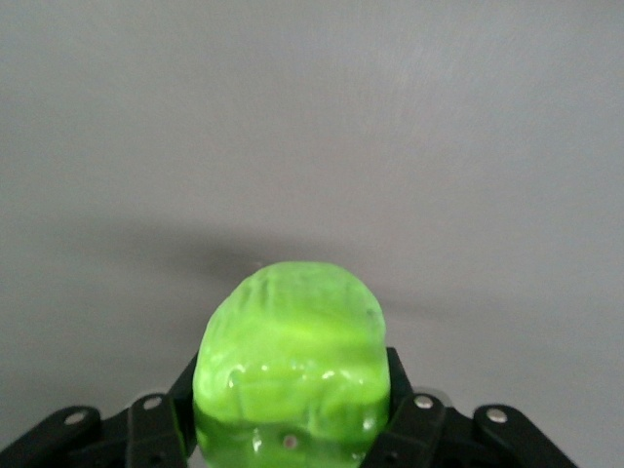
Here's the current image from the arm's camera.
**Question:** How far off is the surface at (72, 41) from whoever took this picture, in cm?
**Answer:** 28.0 cm

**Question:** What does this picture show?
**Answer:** A shiny, lumpy bright green object sits between two black gripper arms with metal screws, in front of a plain surface.

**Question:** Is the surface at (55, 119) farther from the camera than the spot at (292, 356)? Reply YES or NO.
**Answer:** YES

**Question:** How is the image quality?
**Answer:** The picture is somewhat soft and grainy, with dim lighting and a faint blurred shadow.

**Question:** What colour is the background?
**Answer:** Plain grey

